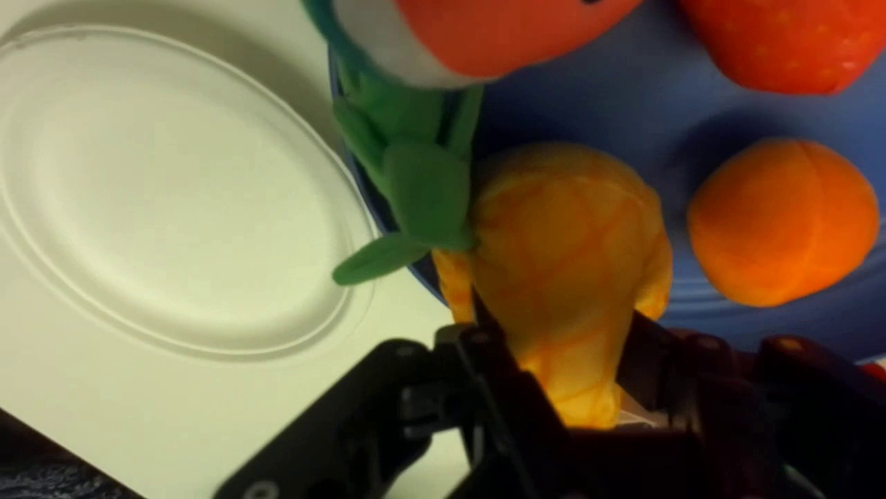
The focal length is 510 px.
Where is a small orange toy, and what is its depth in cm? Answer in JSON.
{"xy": [781, 222], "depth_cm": 15.5}
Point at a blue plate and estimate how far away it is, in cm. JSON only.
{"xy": [609, 101], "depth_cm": 18.1}
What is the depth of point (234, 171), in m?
0.21
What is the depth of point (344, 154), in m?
0.20
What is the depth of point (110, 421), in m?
0.36
